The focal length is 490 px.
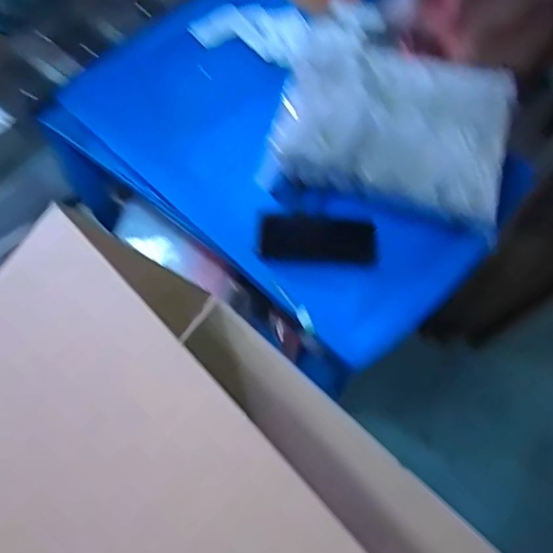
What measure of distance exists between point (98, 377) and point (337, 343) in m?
0.314

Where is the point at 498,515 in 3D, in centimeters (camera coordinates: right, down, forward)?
(53.2, 57.3, 117.7)

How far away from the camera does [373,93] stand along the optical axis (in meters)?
0.676

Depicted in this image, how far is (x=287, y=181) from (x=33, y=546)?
0.520m

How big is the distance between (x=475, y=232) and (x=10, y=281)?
0.543 meters

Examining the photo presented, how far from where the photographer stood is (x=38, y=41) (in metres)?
0.944

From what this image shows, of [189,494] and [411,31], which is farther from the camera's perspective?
[411,31]

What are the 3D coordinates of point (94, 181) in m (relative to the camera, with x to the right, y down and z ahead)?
(-0.349, -0.183, 0.944)

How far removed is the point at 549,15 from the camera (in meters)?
0.762

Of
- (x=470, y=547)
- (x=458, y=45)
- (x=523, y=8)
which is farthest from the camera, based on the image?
(x=458, y=45)

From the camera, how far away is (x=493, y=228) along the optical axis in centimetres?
64.0

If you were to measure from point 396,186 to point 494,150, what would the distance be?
137 millimetres

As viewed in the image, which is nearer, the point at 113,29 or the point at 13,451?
the point at 13,451

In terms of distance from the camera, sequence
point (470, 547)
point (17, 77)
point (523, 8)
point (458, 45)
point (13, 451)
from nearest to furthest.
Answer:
point (13, 451) < point (470, 547) < point (523, 8) < point (458, 45) < point (17, 77)

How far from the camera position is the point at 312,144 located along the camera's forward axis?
67.9 cm

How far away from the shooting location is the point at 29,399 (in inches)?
17.74

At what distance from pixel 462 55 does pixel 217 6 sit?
438 millimetres

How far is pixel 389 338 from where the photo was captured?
654mm

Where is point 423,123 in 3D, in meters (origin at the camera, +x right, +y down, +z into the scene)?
(0.202, -0.210, 0.671)

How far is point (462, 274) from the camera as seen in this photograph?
66.1 centimetres

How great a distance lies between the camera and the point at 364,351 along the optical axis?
0.654 meters

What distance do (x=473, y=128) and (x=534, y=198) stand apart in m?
0.123

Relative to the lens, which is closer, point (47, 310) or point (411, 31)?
point (47, 310)
